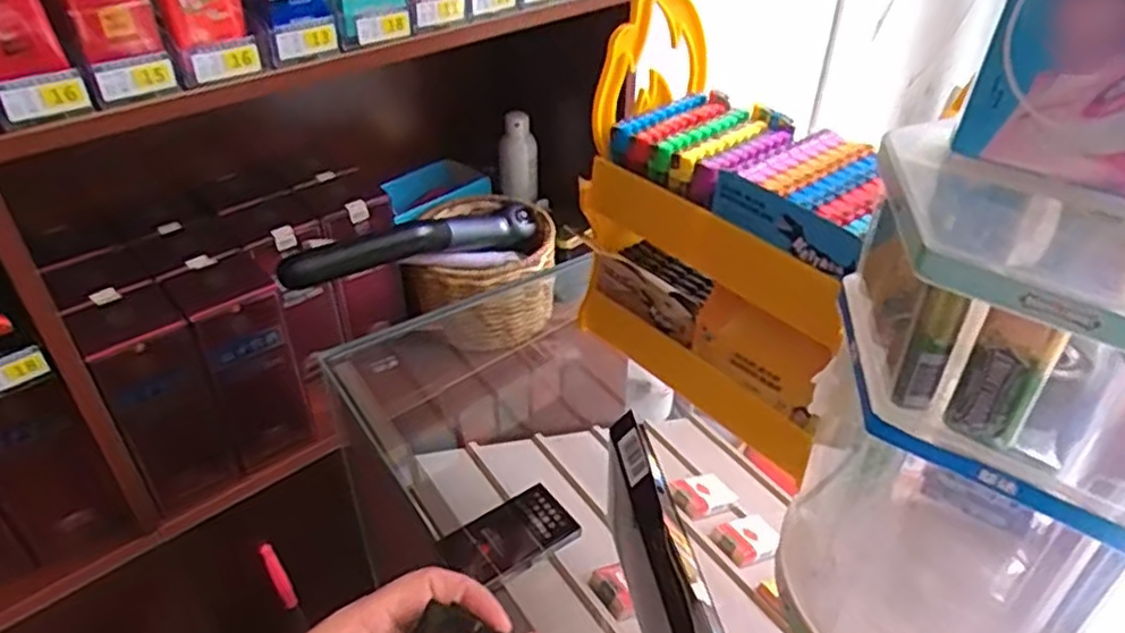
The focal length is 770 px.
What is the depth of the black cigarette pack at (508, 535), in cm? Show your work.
Edge pixels: (449, 567), (560, 503)
Actual size: about 9.8 cm
Size in pixels = sqrt((560 - 449)^2 + (567 - 503)^2) = 128 px
Distance from the camera = focal length * actual size / size in pixels = 770 * 9.8 / 128 = 59.0 cm
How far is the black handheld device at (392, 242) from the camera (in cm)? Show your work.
Edge pixels: (275, 270), (536, 223)
Actual size: about 33.0 cm
Size in pixels = sqrt((536 - 275)^2 + (270 - 223)^2) = 265 px
Distance from the camera = focal length * actual size / size in pixels = 770 * 33.0 / 265 = 95.9 cm
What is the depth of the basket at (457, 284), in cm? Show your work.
Edge pixels: (480, 196), (480, 352)
Actual size: about 21.9 cm
Size in pixels = 352 - 196 = 156 px
Distance from the camera = focal length * actual size / size in pixels = 770 * 21.9 / 156 = 108.1 cm
